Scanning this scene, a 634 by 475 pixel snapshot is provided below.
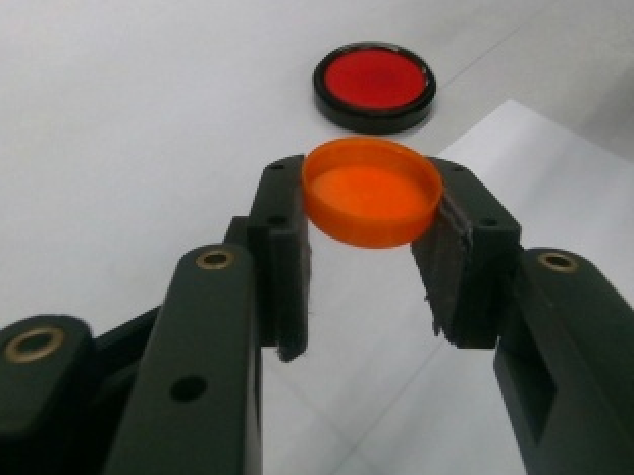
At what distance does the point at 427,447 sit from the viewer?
148 millimetres

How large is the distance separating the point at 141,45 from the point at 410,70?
0.567ft

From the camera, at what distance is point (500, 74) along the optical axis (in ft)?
0.882

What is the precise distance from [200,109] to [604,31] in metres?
0.276

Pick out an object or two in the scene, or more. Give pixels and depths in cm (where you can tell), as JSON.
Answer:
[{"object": "paper", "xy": [614, 237], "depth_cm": 19.7}, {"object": "dish", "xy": [374, 84], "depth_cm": 24.3}, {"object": "cap", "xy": [372, 190]}]

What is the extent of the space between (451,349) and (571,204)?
0.100 m

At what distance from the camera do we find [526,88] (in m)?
0.261

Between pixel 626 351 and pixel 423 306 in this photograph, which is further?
pixel 423 306

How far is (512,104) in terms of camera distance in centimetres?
25.2

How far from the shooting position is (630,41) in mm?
290

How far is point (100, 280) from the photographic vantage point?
187 mm

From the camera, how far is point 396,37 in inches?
11.46

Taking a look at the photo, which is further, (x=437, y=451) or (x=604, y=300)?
(x=437, y=451)

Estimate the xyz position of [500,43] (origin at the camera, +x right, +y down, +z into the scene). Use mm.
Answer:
(122, -129, 288)

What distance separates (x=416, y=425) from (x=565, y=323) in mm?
109

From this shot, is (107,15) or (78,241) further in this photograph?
(107,15)

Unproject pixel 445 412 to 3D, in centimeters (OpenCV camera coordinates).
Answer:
(4.6, 6.2, 15.5)

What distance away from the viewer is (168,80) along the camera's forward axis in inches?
10.47
